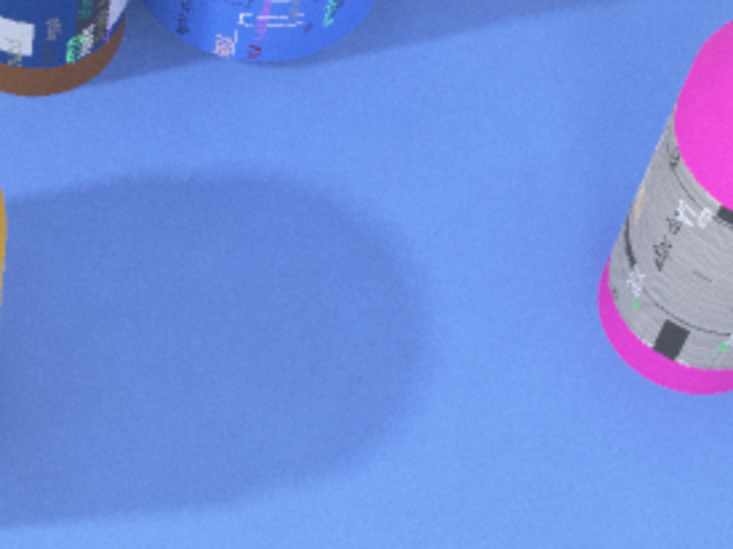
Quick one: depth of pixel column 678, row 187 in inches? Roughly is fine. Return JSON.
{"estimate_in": 31}
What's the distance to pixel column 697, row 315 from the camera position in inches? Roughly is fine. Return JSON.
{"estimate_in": 32}
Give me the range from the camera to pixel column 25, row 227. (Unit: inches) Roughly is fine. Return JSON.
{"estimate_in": 34}
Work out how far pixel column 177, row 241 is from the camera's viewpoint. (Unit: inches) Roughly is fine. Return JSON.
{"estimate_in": 34}
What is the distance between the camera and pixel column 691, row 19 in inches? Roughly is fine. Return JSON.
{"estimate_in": 36}
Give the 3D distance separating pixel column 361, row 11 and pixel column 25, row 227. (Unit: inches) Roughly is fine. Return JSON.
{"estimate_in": 4}
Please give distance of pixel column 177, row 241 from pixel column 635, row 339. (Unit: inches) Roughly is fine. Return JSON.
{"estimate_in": 5}
